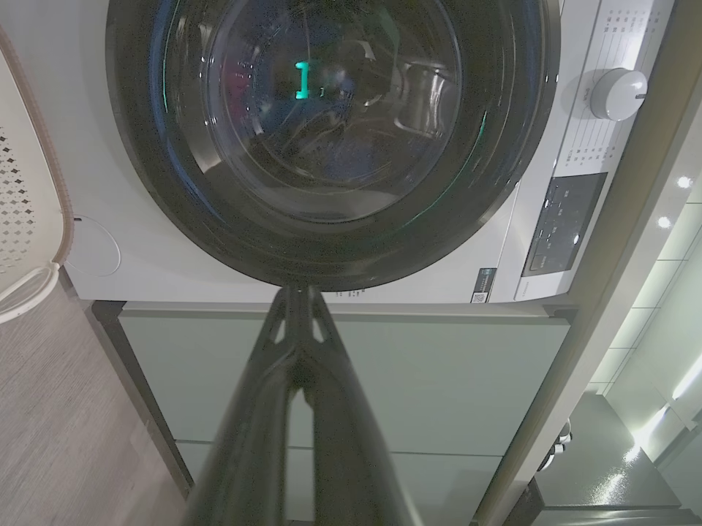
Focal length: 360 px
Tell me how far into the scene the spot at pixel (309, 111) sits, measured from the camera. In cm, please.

44.6

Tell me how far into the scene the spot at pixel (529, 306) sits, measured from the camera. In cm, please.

62.6

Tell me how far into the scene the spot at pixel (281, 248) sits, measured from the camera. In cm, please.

48.7

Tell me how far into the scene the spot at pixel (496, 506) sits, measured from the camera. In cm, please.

95.0

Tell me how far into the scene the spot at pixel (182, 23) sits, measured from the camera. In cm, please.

35.2

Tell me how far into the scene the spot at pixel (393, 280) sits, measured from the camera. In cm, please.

51.4

